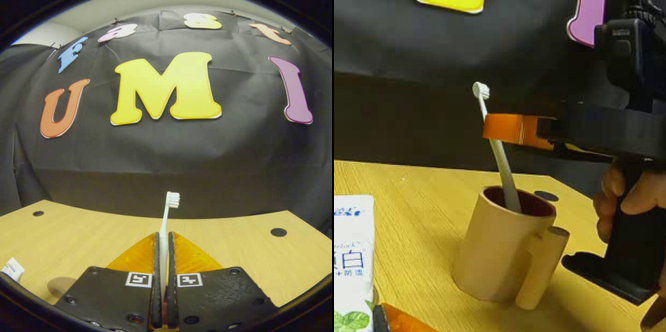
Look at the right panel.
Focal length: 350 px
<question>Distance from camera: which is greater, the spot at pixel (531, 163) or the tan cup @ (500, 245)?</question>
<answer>When the spot at pixel (531, 163) and the tan cup @ (500, 245) are compared by camera distance, the farther is the spot at pixel (531, 163).</answer>
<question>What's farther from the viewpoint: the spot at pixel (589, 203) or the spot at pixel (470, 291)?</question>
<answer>Ranking the spot at pixel (589, 203) and the spot at pixel (470, 291) by depth, the farther comes out as the spot at pixel (589, 203).</answer>
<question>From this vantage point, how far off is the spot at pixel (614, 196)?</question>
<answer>The picture puts the spot at pixel (614, 196) at a depth of 255 mm.</answer>
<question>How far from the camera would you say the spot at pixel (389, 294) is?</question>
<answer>Along the camera's viewing axis, the spot at pixel (389, 294) is 258 mm out.</answer>
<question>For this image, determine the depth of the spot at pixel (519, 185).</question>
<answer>The scene depth at the spot at pixel (519, 185) is 690 mm.</answer>
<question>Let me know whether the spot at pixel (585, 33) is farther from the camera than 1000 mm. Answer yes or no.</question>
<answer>no</answer>
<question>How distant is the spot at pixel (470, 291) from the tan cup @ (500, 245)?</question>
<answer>The tan cup @ (500, 245) and the spot at pixel (470, 291) sit about 62 mm from each other.</answer>
